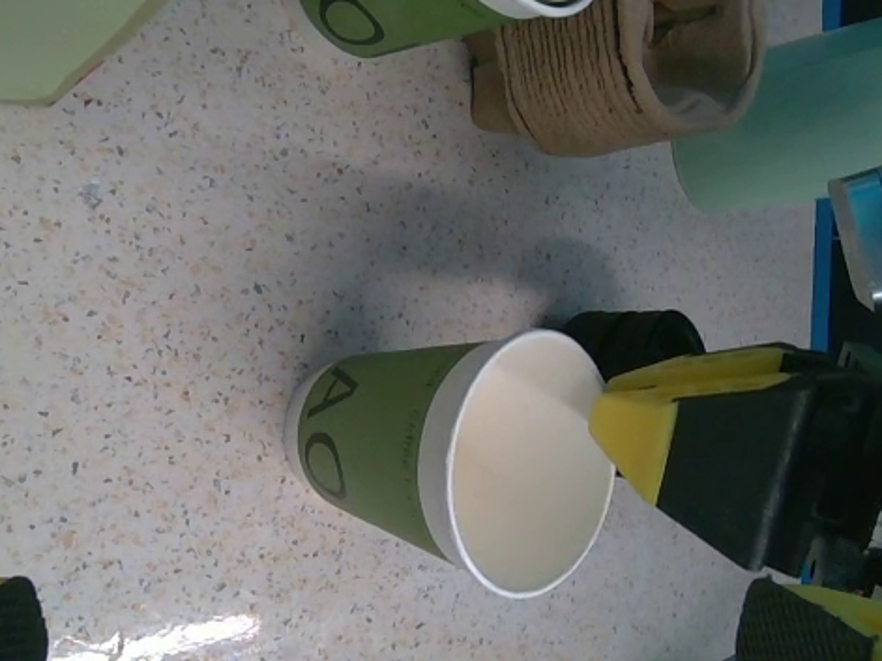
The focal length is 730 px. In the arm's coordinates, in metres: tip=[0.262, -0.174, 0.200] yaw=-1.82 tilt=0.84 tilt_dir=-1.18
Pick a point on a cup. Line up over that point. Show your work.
Cup: at (506, 435)
Spot straight below the gripper: (4, 452)
Error right in the image ≈ 0.162 m
Error up in the image ≈ -0.001 m
Image right, in the arm's axes = (cos(yaw), sin(yaw)) = (cos(-1.82), sin(-1.82)) = (-0.247, -0.969)
Image up, in the arm's axes = (-sin(yaw), cos(yaw)) = (0.969, -0.247)
Move = error right × image right + error up × image up = 0.162 × (-0.247, -0.969) + (-0.001) × (0.969, -0.247) = (-0.041, -0.157) m
Goal = tip + move = (0.262, -0.174) + (-0.041, -0.157) = (0.221, -0.331) m
Length of the move = √((-0.041)² + (-0.157)²) = 0.162 m
Lined up already (within 0.02 m)? 0.162 ≥ 0.02, so no
